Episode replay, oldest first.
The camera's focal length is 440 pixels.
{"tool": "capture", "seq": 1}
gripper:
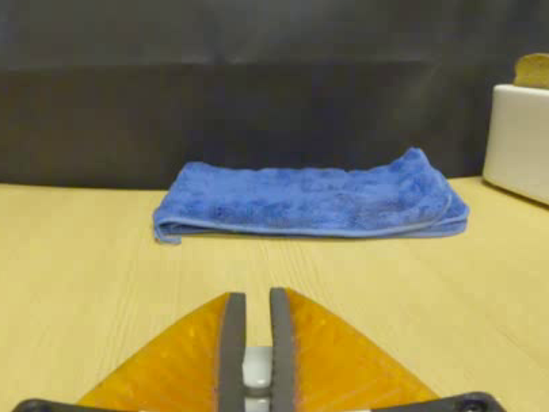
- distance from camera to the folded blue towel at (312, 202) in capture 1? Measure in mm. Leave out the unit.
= 491
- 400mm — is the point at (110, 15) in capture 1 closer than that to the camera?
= no
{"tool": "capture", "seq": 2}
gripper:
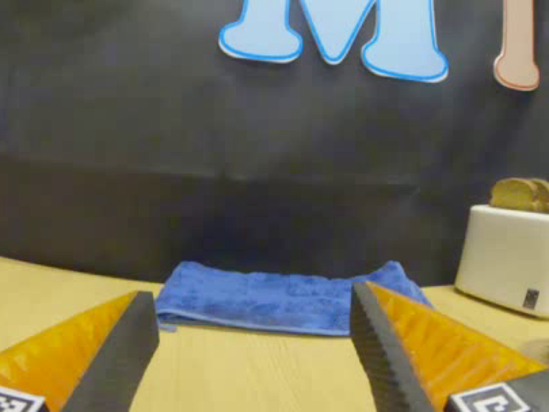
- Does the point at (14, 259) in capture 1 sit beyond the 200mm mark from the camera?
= yes
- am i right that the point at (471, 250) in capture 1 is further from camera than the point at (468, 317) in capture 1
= yes
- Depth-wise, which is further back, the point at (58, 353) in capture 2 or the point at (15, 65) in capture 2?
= point at (15, 65) in capture 2
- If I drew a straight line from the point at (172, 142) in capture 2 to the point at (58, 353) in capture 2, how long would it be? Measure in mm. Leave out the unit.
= 516
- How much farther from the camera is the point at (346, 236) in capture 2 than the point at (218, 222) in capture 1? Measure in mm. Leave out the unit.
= 202
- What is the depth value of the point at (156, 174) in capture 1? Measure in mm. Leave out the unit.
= 582
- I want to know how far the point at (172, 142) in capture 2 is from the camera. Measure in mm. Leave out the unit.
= 591
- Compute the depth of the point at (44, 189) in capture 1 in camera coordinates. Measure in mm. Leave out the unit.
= 560
